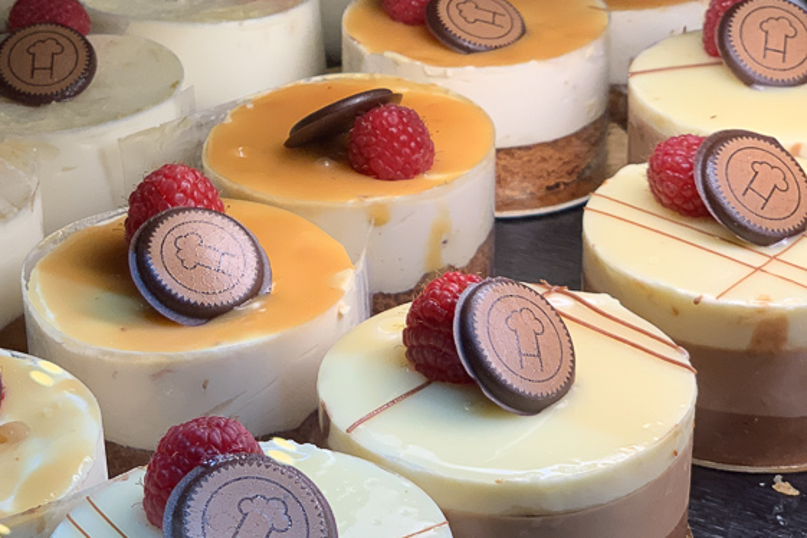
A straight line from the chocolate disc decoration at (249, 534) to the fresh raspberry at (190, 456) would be 19mm long.
